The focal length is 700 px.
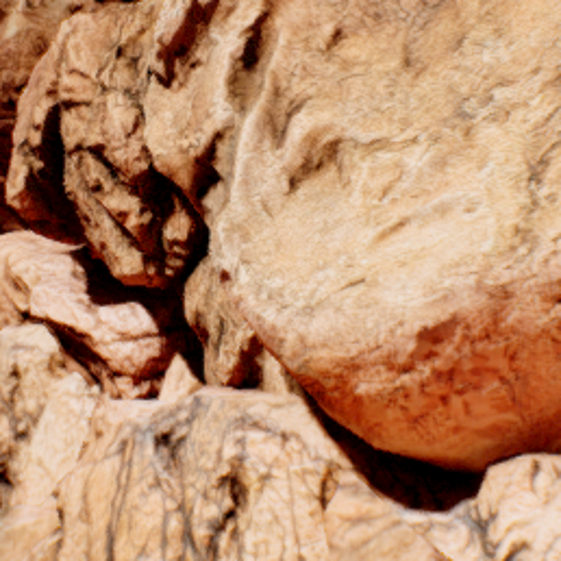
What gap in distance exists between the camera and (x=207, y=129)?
16.6 meters

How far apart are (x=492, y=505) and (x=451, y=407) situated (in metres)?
2.21

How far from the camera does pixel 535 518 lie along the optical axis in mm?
14396

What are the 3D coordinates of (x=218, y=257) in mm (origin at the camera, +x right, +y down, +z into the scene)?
(-1363, -547, 14794)

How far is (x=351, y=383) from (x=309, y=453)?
3570 millimetres

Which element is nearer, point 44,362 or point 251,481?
point 251,481

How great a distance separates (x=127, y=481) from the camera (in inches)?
681

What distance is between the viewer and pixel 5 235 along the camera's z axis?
35.0 meters

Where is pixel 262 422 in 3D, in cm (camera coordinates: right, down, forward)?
(-53, 309, 1674)

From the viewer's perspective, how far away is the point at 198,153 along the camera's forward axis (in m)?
16.9

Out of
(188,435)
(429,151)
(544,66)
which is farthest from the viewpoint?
(188,435)

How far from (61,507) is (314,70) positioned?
12.9 m

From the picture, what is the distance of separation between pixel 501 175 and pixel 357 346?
4952 millimetres

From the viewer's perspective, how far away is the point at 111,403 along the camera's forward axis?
20.4 m

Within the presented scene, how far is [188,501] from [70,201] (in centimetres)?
1149

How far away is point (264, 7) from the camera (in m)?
16.5

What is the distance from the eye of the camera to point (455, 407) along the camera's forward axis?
14.4 metres

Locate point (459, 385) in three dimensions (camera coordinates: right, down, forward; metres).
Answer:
(3.25, 1.83, 14.20)

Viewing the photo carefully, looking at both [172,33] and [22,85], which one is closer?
[172,33]

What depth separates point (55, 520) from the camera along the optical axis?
2038 cm

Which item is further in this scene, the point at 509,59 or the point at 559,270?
the point at 509,59

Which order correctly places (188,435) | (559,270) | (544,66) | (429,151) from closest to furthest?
(559,270) → (429,151) → (544,66) → (188,435)

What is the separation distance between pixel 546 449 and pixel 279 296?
22.1 ft
